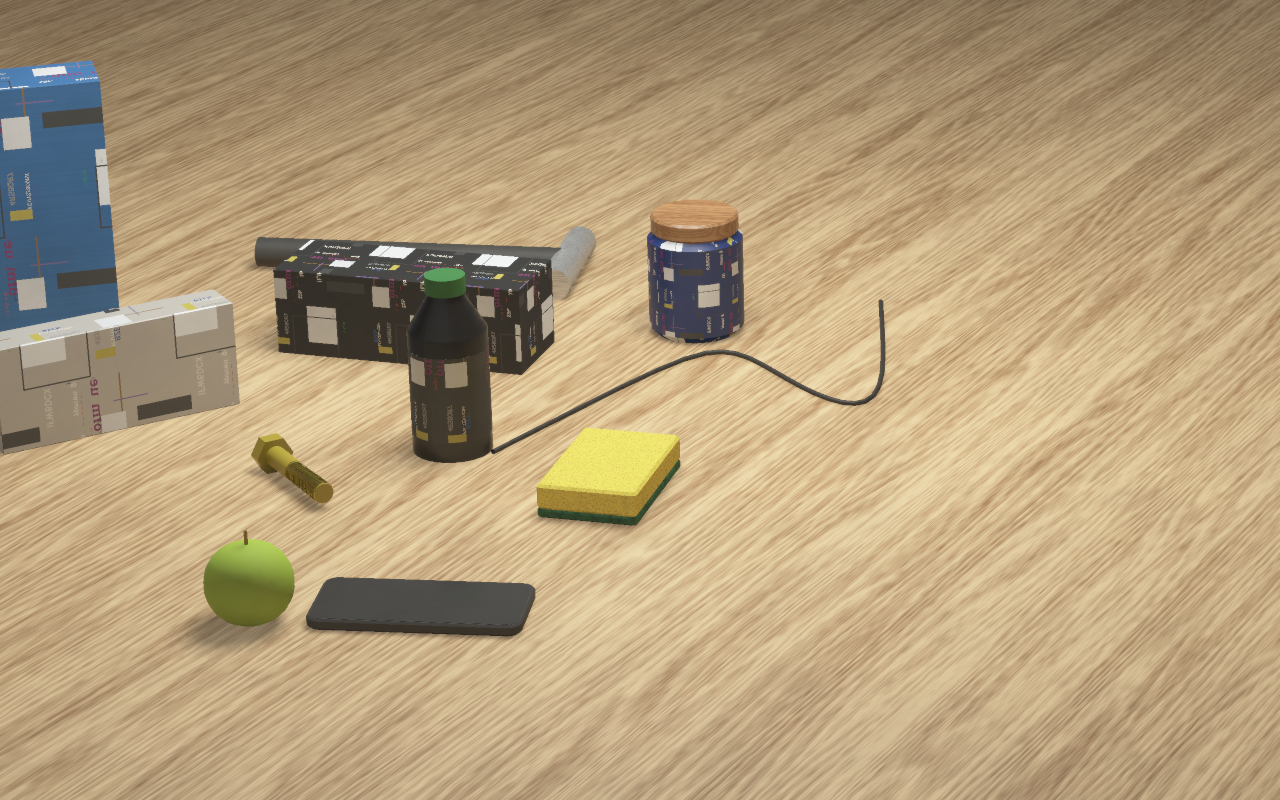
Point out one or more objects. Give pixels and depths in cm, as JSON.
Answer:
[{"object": "sponge", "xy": [609, 476], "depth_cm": 255.3}, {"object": "bolt", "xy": [290, 467], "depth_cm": 260.4}]

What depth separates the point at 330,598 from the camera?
7.914 ft

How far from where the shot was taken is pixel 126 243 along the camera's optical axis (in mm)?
3138

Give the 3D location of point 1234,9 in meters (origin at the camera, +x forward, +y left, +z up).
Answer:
(3.739, -0.613, 0.402)

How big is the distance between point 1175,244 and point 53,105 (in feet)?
3.085

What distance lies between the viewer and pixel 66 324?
2.706 m

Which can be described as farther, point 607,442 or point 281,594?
point 607,442

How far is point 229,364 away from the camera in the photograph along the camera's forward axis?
9.045 ft

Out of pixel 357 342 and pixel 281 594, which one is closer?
pixel 281 594

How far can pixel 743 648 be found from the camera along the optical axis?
234.1 cm

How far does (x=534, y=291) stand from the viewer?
282.1cm

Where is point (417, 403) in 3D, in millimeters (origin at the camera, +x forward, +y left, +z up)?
(2644, 162, -3)

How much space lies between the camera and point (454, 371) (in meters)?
2.624

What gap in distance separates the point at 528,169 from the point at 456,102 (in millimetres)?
232

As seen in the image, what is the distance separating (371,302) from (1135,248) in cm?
66.5

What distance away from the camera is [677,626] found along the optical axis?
93.51 inches

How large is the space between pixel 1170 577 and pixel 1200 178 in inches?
34.17

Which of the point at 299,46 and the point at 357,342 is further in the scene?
the point at 299,46
